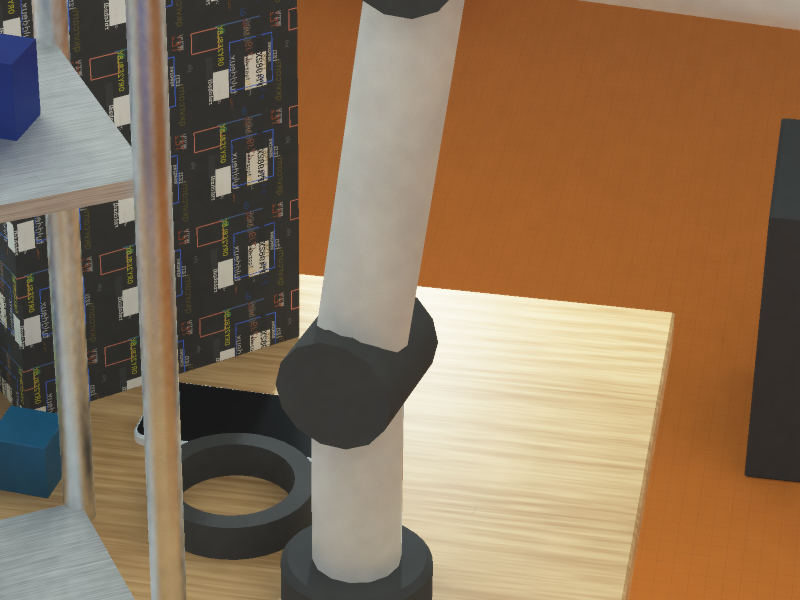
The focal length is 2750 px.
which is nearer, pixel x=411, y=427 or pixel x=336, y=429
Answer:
pixel x=336, y=429
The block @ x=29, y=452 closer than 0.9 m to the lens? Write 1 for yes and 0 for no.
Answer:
0
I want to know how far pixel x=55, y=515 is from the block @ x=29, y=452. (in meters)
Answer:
0.05
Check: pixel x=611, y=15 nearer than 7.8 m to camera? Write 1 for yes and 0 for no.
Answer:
1
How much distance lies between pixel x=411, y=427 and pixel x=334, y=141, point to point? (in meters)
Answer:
1.78
